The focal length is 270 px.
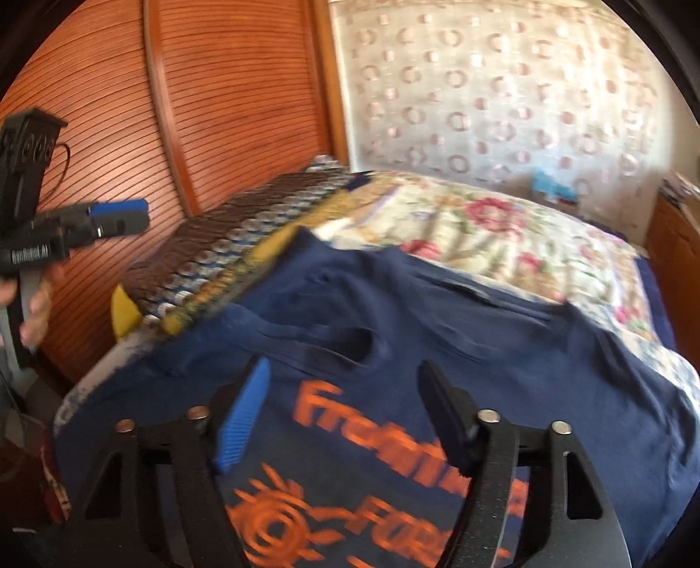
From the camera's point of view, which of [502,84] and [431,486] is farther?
[502,84]

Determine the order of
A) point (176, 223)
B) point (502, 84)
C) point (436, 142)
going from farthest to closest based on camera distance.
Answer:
point (436, 142), point (502, 84), point (176, 223)

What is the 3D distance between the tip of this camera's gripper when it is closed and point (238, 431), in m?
0.066

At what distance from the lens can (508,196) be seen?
3.314 ft

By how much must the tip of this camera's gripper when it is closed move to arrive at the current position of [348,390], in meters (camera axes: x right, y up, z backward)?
(0.003, -0.034, -0.053)

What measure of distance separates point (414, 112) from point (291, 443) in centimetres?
202.2

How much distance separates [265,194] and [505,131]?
68.79 inches

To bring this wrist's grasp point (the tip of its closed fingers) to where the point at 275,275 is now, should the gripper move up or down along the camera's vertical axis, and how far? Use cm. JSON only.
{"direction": "up", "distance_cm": 5.0}

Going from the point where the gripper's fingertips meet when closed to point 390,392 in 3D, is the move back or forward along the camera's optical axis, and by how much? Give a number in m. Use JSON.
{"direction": "forward", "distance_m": 0.047}

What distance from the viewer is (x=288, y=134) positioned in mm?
923

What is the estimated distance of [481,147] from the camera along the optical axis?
4.762 feet

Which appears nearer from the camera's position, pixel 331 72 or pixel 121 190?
pixel 121 190

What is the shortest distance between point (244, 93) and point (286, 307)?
2.830ft

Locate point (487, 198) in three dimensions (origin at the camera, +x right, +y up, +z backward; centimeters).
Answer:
(62.7, 40.1, -100.5)

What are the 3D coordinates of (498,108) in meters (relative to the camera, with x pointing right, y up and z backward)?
(0.987, 1.153, -1.207)

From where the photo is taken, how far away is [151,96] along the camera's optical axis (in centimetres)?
46.7

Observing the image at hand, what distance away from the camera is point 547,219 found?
845mm

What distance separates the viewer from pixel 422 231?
84.4 centimetres

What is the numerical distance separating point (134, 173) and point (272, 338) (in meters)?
0.712

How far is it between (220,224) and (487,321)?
0.285m

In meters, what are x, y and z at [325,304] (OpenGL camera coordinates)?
(-0.015, -0.012, -0.241)

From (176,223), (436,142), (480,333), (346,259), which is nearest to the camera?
(480,333)

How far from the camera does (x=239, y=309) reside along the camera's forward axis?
22.4 centimetres

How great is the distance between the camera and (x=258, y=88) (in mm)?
720

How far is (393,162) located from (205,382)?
2.082m

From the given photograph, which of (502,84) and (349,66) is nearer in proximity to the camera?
(502,84)

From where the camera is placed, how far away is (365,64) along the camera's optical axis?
1469 millimetres
